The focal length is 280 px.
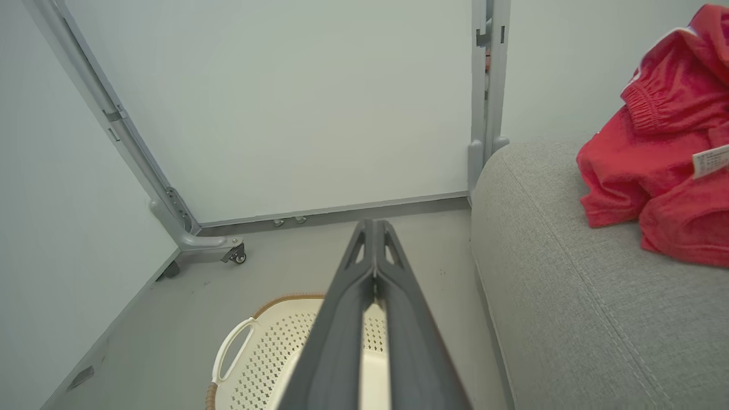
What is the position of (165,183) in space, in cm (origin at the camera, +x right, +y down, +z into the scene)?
(-63.6, -7.1, 88.8)

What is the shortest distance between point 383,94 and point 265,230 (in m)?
0.629

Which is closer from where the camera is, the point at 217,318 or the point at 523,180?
the point at 523,180

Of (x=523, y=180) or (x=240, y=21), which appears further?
(x=240, y=21)

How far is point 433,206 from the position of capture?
0.925m

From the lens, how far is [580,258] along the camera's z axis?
0.264 meters

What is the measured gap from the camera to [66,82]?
599mm

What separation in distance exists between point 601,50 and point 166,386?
1225 millimetres

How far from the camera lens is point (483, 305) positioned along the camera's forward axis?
593 millimetres

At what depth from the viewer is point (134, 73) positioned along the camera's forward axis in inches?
28.14

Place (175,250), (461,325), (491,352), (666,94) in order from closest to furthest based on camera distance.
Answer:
(666,94) < (491,352) < (461,325) < (175,250)

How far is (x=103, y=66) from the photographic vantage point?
706 millimetres

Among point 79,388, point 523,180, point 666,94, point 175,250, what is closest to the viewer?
point 666,94

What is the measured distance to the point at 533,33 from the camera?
60.4cm

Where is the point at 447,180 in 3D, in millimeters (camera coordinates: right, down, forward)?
(250, -71, 820)

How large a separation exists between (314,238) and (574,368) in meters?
0.763

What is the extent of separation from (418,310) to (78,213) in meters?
0.850

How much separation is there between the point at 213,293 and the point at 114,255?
0.259 m

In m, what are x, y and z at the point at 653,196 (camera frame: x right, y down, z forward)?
(0.247, -0.007, 0.227)

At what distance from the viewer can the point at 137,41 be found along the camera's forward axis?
671mm

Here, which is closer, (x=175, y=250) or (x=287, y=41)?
(x=287, y=41)

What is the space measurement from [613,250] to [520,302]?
11.2 cm

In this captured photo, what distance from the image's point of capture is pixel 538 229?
12.67 inches
